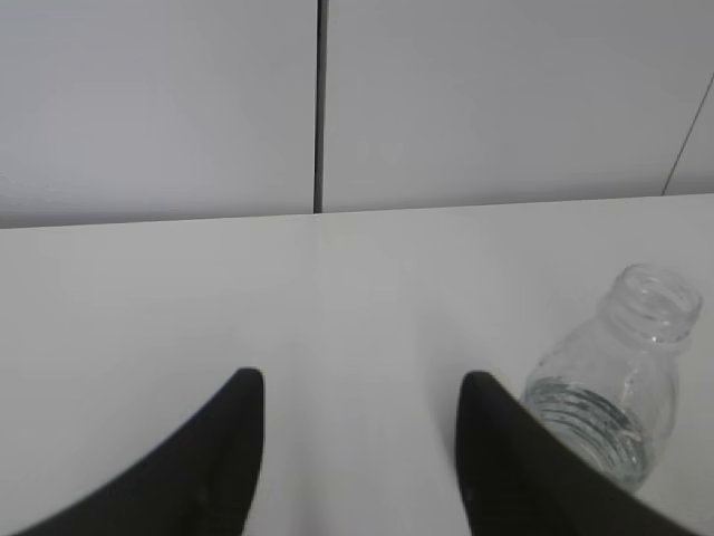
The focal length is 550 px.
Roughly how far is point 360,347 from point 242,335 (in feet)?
0.281

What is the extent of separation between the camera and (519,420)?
0.096 metres

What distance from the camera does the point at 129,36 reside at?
16.80 inches

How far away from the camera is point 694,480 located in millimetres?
322

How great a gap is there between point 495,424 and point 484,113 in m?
0.474

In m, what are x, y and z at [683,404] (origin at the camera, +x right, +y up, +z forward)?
(0.218, -0.103, 0.369)

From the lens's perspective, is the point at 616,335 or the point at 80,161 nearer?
the point at 616,335

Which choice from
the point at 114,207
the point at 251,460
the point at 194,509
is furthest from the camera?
the point at 114,207

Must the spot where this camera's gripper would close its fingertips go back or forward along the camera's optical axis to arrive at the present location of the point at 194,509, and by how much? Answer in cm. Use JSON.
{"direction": "back", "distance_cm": 4.8}

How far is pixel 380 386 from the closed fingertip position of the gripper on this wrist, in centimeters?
25.3

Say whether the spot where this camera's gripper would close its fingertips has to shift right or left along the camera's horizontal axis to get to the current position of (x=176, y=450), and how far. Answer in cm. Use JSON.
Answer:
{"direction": "left", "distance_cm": 3.0}

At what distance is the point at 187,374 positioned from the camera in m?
0.364

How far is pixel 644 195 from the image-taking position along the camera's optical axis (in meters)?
0.636

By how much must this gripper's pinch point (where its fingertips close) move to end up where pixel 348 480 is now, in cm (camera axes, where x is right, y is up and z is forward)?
(-0.7, -9.7, 18.8)

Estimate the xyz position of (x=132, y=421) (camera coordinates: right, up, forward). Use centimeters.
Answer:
(-13.5, -10.3, 33.2)

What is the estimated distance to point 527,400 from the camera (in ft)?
0.803

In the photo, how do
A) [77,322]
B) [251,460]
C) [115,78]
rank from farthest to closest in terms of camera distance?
[115,78] > [77,322] > [251,460]

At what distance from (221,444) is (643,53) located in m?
0.568

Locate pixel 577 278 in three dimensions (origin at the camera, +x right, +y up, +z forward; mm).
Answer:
(191, -25, 480)

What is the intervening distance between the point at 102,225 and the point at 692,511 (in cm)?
49.0

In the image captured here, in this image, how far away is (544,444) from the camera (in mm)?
88

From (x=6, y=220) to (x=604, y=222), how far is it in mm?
573

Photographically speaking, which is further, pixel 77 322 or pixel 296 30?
pixel 296 30

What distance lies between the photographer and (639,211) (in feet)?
1.913

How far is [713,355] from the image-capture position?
41.0cm

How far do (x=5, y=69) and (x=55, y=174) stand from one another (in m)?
0.095

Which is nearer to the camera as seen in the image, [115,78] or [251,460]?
[251,460]
